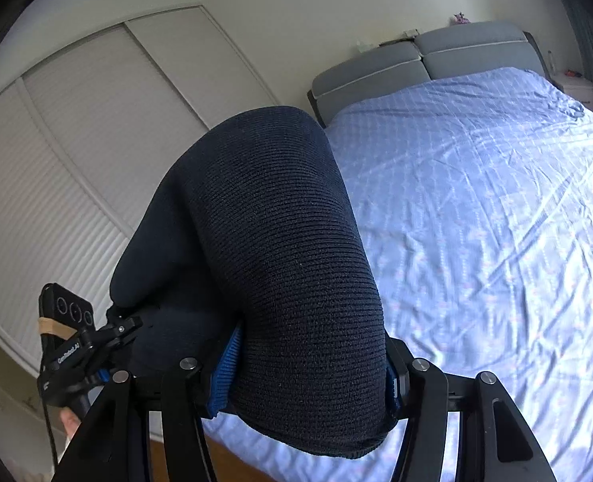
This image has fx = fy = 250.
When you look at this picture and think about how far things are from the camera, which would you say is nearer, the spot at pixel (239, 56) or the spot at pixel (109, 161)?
spot at pixel (109, 161)

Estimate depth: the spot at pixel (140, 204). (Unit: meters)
1.077

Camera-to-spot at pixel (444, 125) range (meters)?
0.818

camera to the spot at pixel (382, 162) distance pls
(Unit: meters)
0.881

